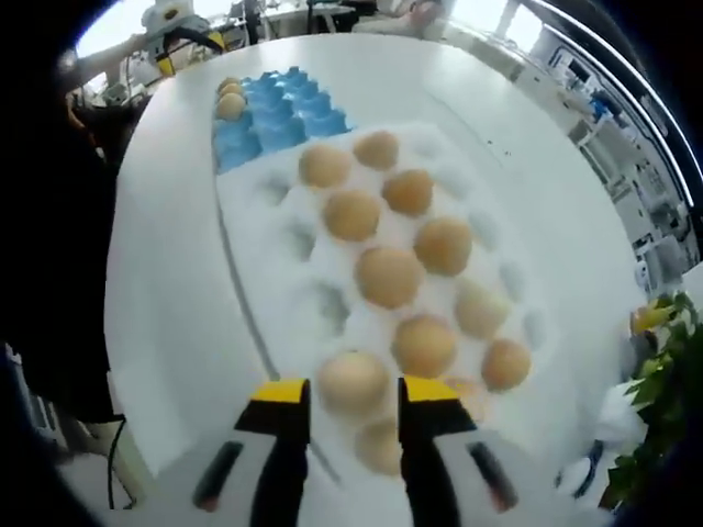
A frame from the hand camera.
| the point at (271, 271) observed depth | 15 centimetres |
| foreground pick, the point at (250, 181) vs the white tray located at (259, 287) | the white tray located at (259, 287) |
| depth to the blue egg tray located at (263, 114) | 21 centimetres |
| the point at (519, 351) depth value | 13 centimetres |
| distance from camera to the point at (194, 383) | 14 centimetres |
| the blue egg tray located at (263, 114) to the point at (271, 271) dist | 20 centimetres |
